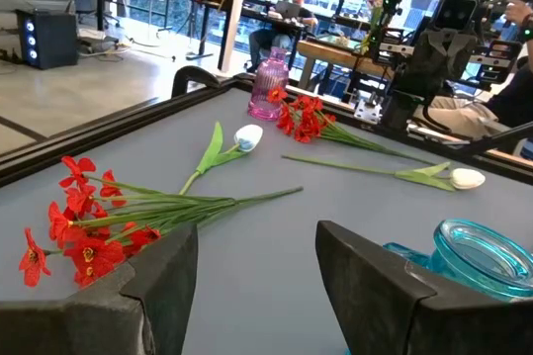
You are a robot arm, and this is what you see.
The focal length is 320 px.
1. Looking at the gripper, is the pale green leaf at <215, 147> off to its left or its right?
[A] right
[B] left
B
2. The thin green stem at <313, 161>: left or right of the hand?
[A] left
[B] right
B
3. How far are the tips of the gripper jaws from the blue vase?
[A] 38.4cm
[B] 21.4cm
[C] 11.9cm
C
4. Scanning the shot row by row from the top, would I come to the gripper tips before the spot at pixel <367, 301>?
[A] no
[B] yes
B
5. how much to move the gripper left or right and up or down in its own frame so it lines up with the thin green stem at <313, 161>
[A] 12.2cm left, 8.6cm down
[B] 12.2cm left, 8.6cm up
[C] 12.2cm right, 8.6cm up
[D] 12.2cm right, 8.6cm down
D
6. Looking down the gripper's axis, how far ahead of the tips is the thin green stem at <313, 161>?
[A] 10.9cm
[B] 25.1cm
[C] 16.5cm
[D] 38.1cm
D
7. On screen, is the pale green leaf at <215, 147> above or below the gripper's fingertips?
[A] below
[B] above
B
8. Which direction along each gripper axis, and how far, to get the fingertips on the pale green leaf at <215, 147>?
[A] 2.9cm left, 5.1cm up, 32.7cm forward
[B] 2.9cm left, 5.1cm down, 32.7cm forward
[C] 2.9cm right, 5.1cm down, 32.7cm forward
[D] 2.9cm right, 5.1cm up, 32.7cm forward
B
